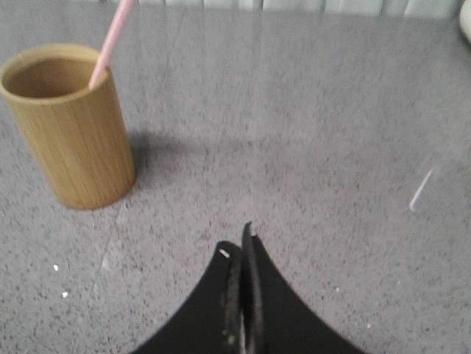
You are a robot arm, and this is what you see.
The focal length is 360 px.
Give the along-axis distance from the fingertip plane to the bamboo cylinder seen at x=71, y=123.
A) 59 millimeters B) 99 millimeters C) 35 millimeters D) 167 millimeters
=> D
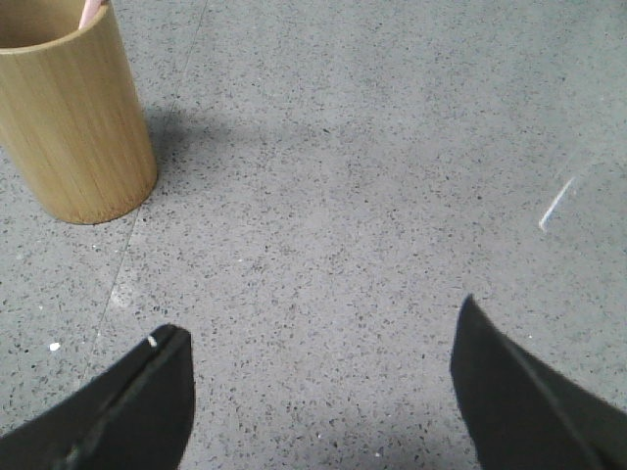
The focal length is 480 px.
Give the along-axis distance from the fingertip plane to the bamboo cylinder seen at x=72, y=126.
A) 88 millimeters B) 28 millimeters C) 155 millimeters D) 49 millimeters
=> C
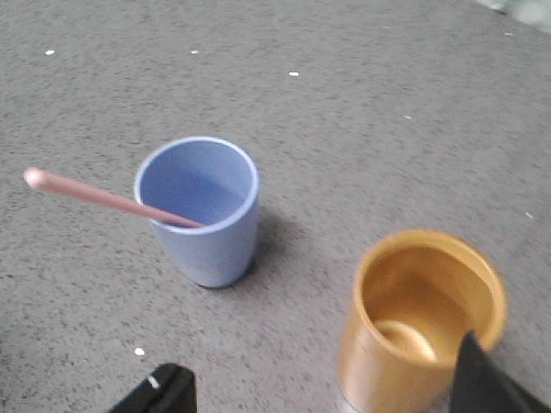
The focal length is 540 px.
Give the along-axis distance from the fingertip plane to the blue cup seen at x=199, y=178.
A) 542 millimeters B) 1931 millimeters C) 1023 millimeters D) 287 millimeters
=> D
